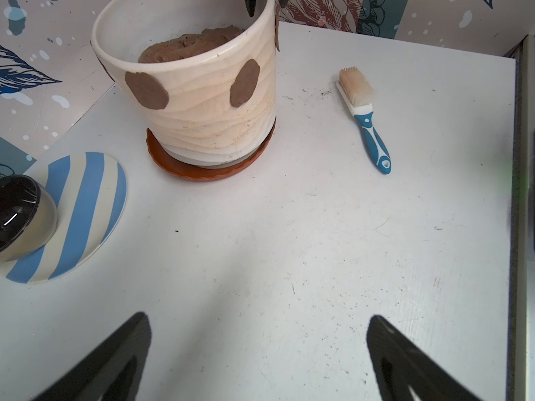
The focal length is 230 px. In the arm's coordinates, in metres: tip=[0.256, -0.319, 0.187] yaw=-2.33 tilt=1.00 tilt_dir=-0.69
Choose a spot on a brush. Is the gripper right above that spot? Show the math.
Brush: at (356, 91)
Going straight down, the gripper lands at: (278, 331)
Offset right in the image ≈ 0.139 m
Offset up in the image ≈ 0.308 m
Image right, in the arm's axes = (cos(yaw), sin(yaw)) = (cos(-2.33), sin(-2.33)) = (-0.688, -0.725)
Image up, in the arm's axes = (-sin(yaw), cos(yaw)) = (0.725, -0.688)
Move = offset right × image right + offset up × image up = 0.139 × (-0.688, -0.725) + 0.308 × (0.725, -0.688) = (0.128, -0.313) m
Target = tip + move = (0.256, -0.319) + (0.128, -0.313) = (0.384, -0.632) m
Length of the move = √(0.128² + (-0.313)²) = 0.338 m
Lined up (within 0.02 m)? 0.338 ≥ 0.02, so no
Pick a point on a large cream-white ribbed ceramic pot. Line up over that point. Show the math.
Large cream-white ribbed ceramic pot: at (187, 95)
Going straight down, the gripper lands at: (278, 331)
Offset right in the image ≈ -0.074 m
Offset up in the image ≈ 0.186 m
Image right, in the arm's axes = (cos(yaw), sin(yaw)) = (cos(-2.33), sin(-2.33)) = (-0.688, -0.725)
Image up, in the arm's axes = (-sin(yaw), cos(yaw)) = (0.725, -0.688)
Move = offset right × image right + offset up × image up = -0.074 × (-0.688, -0.725) + 0.186 × (0.725, -0.688) = (0.186, -0.074) m
Target = tip + move = (0.256, -0.319) + (0.186, -0.074) = (0.442, -0.393) m
Length of the move = √(0.186² + (-0.074)²) = 0.200 m
Already lined up (within 0.02 m)? 0.200 ≥ 0.02, so no
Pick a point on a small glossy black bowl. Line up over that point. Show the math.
Small glossy black bowl: at (4, 224)
Going straight down, the gripper lands at: (278, 331)
Offset right in the image ≈ -0.371 m
Offset up in the image ≈ 0.122 m
Image right, in the arm's axes = (cos(yaw), sin(yaw)) = (cos(-2.33), sin(-2.33)) = (-0.688, -0.725)
Image up, in the arm's axes = (-sin(yaw), cos(yaw)) = (0.725, -0.688)
Move = offset right × image right + offset up × image up = -0.371 × (-0.688, -0.725) + 0.122 × (0.725, -0.688) = (0.344, 0.185) m
Target = tip + move = (0.256, -0.319) + (0.344, 0.185) = (0.600, -0.134) m
Length of the move = √(0.344² + 0.185²) = 0.391 m
Already lined up (within 0.02 m)? 0.391 ≥ 0.02, so no
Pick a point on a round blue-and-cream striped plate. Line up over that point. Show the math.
Round blue-and-cream striped plate: at (84, 180)
Going straight down, the gripper lands at: (278, 331)
Offset right in the image ≈ -0.309 m
Offset up in the image ≈ 0.205 m
Image right, in the arm's axes = (cos(yaw), sin(yaw)) = (cos(-2.33), sin(-2.33)) = (-0.688, -0.725)
Image up, in the arm's axes = (-sin(yaw), cos(yaw)) = (0.725, -0.688)
Move = offset right × image right + offset up × image up = -0.309 × (-0.688, -0.725) + 0.205 × (0.725, -0.688) = (0.361, 0.083) m
Target = tip + move = (0.256, -0.319) + (0.361, 0.083) = (0.617, -0.236) m
Length of the move = √(0.361² + 0.083²) = 0.370 m
Already lined up (within 0.02 m)? 0.370 ≥ 0.02, so no
